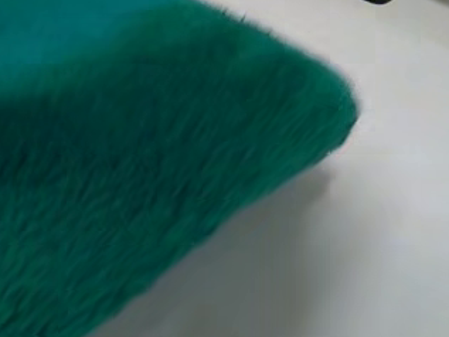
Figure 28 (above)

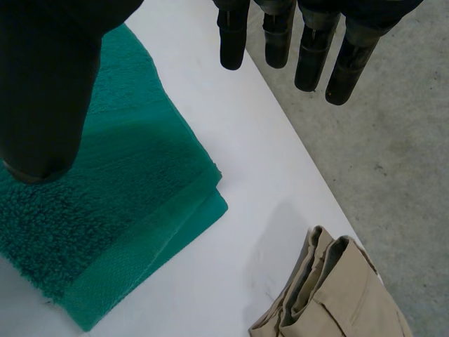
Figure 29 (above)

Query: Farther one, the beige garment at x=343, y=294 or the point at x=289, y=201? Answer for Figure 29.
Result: the point at x=289, y=201
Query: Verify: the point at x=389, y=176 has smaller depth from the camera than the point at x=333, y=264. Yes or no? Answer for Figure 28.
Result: no
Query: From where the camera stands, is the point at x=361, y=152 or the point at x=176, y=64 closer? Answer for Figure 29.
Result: the point at x=176, y=64
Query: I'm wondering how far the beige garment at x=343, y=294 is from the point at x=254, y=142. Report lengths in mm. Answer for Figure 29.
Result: approx. 236 millimetres
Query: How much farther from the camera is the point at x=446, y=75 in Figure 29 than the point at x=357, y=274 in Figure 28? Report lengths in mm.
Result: 262 millimetres
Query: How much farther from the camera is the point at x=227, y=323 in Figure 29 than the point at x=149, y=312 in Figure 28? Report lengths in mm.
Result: 57 millimetres
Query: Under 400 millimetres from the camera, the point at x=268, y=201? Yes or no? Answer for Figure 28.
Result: yes
